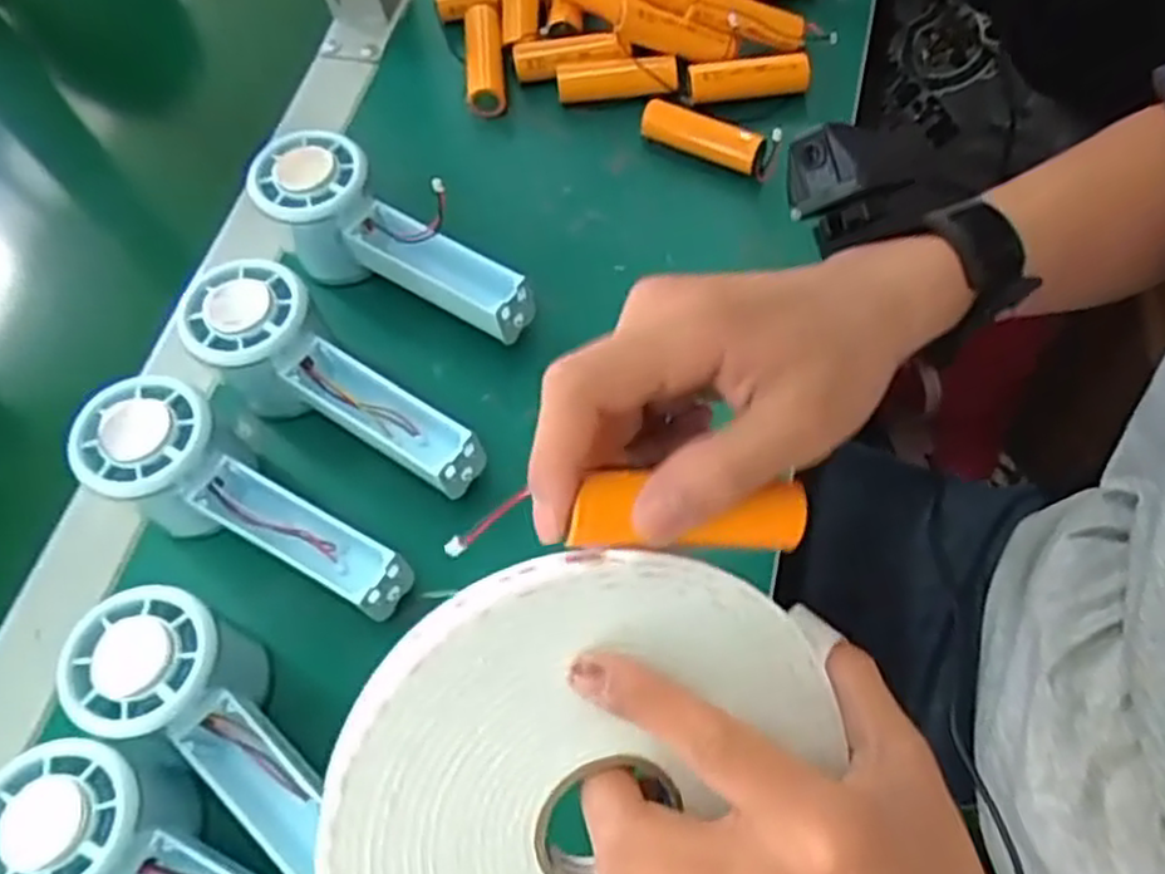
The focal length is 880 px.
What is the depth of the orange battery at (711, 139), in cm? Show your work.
Opposite edges: (641, 114), (766, 161)
True size ≈ 7.6 cm
Apparent size = √((766 − 641)² + (161 − 114)²) = 134 px
Depth = focal length × true size ÷ apparent size = 880 × 7.6 ÷ 134 = 49.9 cm
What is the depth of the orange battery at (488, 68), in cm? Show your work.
Opposite edges: (481, 3), (488, 119)
True size ≈ 6.9 cm
Apparent size = √((488 − 481)² + (119 − 3)²) = 116 px
Depth = focal length × true size ÷ apparent size = 880 × 6.9 ÷ 116 = 52.3 cm
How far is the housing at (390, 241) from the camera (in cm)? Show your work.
Opposite edges: (264, 148), (510, 345)
True size ≈ 16.0 cm
Apparent size = √((510 − 264)² + (345 − 148)²) = 315 px
Depth = focal length × true size ÷ apparent size = 880 × 16.0 ÷ 315 = 44.7 cm
